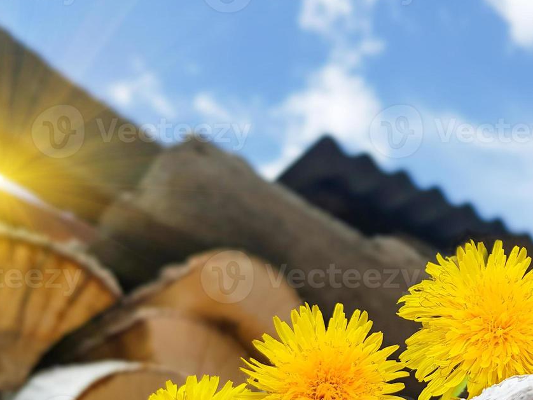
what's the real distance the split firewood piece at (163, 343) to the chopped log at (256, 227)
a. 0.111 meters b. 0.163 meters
b
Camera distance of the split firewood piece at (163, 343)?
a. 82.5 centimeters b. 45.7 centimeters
a
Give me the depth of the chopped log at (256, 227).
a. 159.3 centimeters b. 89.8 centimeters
b
